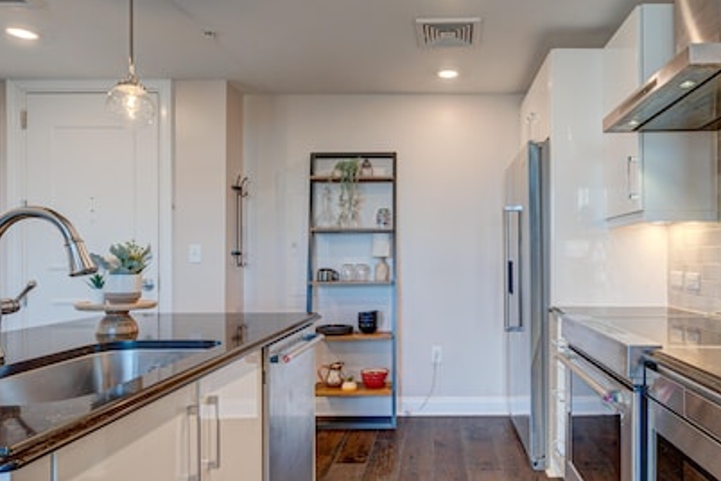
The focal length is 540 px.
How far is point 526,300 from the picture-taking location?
2.92m

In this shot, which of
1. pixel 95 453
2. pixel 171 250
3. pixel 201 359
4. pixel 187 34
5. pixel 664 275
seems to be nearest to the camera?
pixel 95 453

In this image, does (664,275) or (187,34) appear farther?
(187,34)

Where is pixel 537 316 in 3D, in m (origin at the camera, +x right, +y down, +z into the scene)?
(0.95, 0.41, 2.80)

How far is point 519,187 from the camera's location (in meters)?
3.11

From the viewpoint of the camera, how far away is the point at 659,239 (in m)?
2.66

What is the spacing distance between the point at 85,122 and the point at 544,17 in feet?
10.2

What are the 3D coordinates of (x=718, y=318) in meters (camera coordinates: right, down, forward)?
(1.48, 0.32, 2.05)

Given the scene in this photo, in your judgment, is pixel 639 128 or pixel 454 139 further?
pixel 454 139

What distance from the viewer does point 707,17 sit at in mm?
1741

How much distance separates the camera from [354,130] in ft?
13.5

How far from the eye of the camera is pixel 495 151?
12.9 feet

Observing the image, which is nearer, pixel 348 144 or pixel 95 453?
pixel 95 453

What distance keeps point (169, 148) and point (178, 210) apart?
0.43 metres

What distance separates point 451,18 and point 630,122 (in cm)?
113

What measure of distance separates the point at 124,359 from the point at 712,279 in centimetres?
233

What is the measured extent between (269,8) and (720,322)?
2480 millimetres

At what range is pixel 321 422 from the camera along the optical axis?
384 centimetres

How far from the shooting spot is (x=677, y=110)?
189 cm

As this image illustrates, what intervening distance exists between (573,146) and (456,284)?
1.53 m

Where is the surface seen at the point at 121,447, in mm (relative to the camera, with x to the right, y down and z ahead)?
(-440, 392, 1092)

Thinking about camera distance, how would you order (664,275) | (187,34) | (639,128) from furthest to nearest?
(187,34)
(664,275)
(639,128)

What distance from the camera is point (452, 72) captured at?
351 cm
